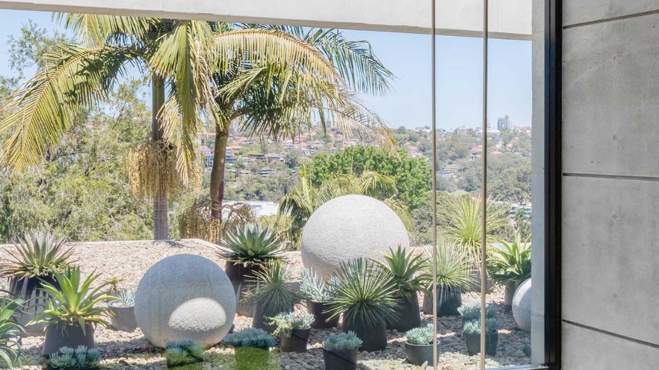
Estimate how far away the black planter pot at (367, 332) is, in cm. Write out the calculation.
Edge pixels: (343, 328), (386, 328)
Actual size ≈ 26.4 cm
Size in the image = 386 − 343 = 43 px
Focal length ≈ 900 px
Depth = focal length × actual size / size in the image = 900 × 26.4 / 43 = 552.6 cm
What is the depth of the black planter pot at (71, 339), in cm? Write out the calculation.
Edge pixels: (44, 341), (94, 331)
Actual size ≈ 27.8 cm
Size in the image = √((94 − 44)² + (341 − 331)²) = 51 px
Depth = focal length × actual size / size in the image = 900 × 27.8 / 51 = 490.6 cm
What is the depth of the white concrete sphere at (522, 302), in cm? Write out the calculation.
Edge pixels: (526, 278), (526, 332)
Actual size ≈ 35.0 cm
Size in the image = 332 − 278 = 54 px
Depth = focal length × actual size / size in the image = 900 × 35.0 / 54 = 583.3 cm
